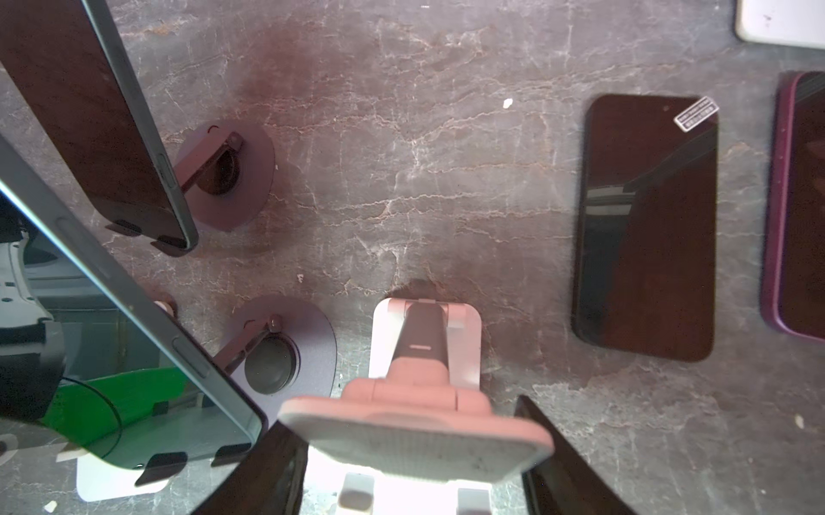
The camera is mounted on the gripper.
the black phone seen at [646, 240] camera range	17 cm
